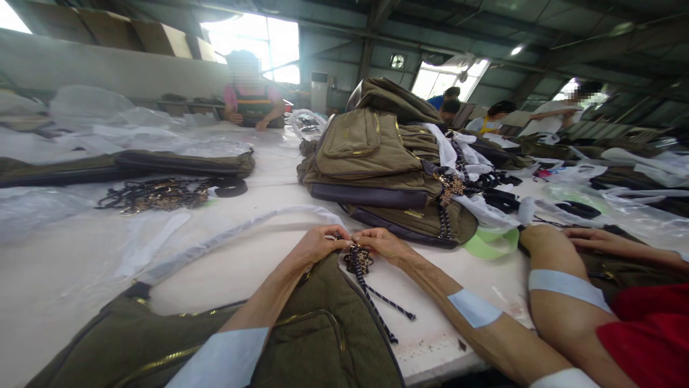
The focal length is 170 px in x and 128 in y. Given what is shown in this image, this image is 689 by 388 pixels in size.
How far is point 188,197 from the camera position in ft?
1.486

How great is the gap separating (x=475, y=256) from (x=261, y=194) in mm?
602

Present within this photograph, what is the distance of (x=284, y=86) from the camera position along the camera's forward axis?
5.616 meters

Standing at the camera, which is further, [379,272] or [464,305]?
[379,272]

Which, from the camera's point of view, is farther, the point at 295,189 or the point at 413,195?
the point at 295,189

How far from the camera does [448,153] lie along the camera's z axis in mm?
391

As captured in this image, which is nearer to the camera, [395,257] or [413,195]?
[395,257]

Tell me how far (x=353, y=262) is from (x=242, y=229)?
0.760ft

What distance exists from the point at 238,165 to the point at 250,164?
46mm

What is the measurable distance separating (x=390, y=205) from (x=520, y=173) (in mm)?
1008

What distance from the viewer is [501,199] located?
0.589 m

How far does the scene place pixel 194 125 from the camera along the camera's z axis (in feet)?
3.764

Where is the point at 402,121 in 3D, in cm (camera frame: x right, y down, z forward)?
(15.9, -26.6, 47.2)

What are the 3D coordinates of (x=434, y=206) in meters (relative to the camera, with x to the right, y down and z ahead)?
(0.216, 0.044, 0.410)

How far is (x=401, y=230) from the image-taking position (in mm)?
384

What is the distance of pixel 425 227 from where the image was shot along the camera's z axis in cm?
38.0

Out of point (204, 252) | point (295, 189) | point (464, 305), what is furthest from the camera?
point (295, 189)

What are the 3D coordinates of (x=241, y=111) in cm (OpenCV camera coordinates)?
(-87.4, -89.7, 141.0)

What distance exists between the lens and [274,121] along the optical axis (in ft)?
4.260

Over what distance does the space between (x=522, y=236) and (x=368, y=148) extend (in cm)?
46.2

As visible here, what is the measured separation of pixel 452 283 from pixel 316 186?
0.337 m

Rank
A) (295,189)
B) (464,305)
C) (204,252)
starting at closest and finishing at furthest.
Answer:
1. (464,305)
2. (204,252)
3. (295,189)

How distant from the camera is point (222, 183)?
1.720 ft
